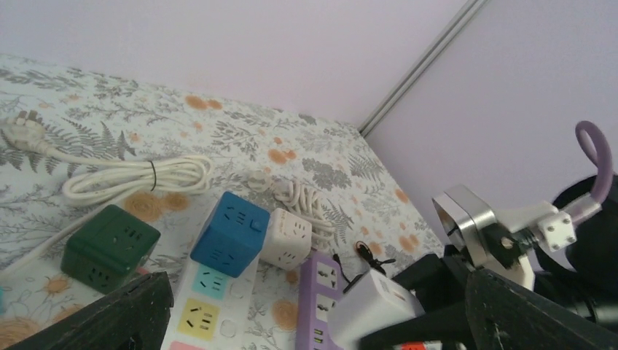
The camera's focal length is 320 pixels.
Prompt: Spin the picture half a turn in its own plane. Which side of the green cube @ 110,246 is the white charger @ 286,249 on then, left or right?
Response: left

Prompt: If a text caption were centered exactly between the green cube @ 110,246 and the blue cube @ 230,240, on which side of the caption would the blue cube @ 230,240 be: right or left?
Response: right

